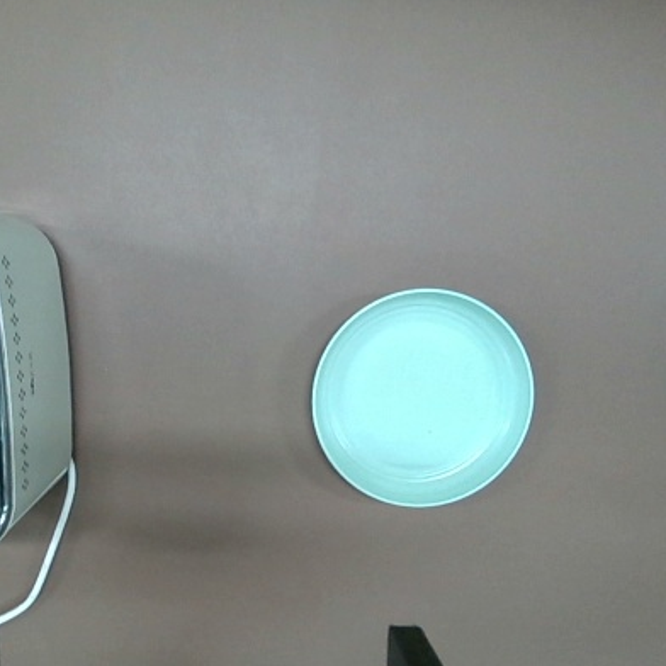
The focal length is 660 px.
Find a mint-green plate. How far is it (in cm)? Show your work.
Position in the image: (425, 376)
Edges: (313, 397), (532, 397)
Apparent size = 532 - 313 = 219 px
Real size ~ 19.8 cm
Distance from the camera = focal length * real size / apparent size = 660 * 19.8 / 219 = 59.7 cm
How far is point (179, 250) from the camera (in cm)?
59.4
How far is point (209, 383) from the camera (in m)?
0.61
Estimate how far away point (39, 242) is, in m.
0.54
